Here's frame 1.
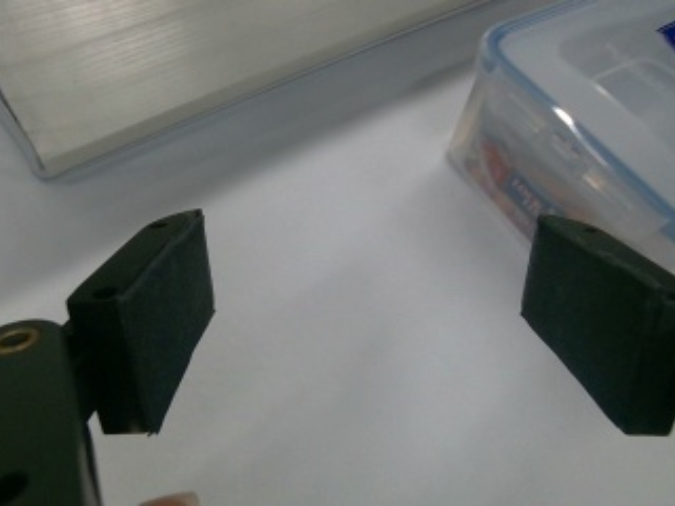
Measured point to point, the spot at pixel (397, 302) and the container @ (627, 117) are one hundred eleven millimetres apart.
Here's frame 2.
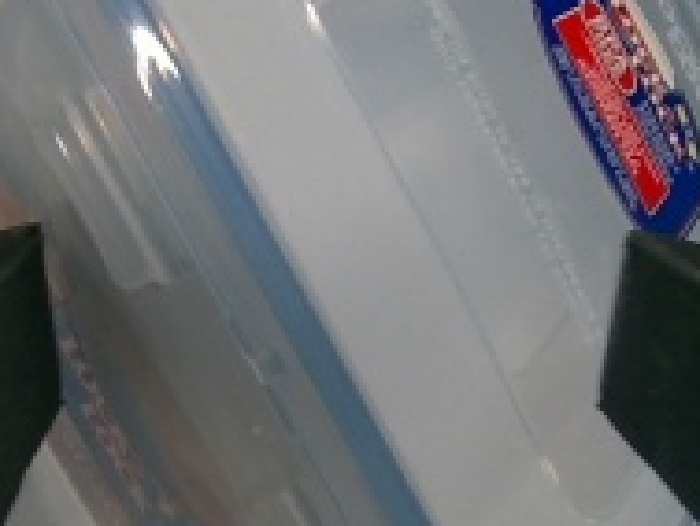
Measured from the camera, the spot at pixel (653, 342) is one hundred two millimetres away.
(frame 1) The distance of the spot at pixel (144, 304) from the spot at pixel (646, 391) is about eighty-seven millimetres.
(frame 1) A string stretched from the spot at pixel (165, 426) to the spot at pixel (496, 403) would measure one hundred twenty-five millimetres.
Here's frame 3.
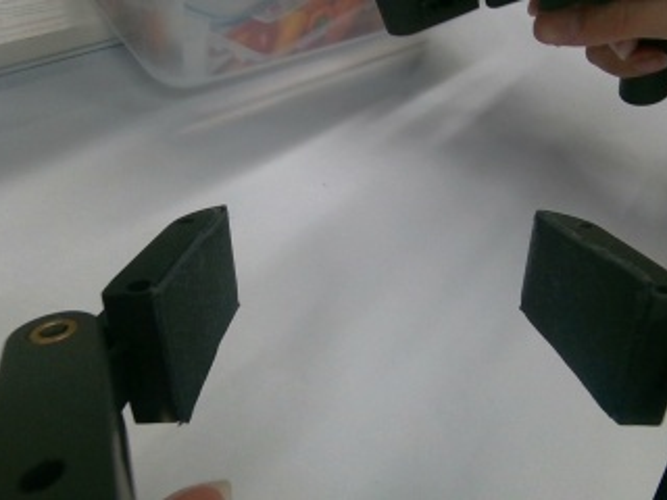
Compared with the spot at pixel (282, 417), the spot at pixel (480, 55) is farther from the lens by one hundred forty-five millimetres.
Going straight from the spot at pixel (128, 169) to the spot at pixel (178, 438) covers one hundred three millimetres.
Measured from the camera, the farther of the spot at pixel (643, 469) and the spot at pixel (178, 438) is the spot at pixel (643, 469).
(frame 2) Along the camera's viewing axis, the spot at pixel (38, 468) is one hundred twenty millimetres out.
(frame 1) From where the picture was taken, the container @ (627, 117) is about one hundred sixty-six millimetres away.
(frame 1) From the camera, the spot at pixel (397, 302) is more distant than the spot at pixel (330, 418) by twenty-eight millimetres.
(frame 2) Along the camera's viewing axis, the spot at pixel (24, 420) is eighty-nine millimetres out.
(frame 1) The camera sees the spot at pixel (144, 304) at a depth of seventy-eight millimetres.
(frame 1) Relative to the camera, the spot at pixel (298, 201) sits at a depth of two hundred nineteen millimetres.
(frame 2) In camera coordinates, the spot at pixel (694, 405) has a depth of ninety-six millimetres.
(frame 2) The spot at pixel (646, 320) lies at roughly one hundred four millimetres from the camera.
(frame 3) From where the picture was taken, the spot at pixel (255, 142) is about two hundred five millimetres away.
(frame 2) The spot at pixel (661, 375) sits one hundred one millimetres from the camera.
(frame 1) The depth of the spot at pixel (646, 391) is seventy-eight millimetres.
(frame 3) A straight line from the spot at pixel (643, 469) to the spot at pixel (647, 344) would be one hundred forty-six millimetres long.
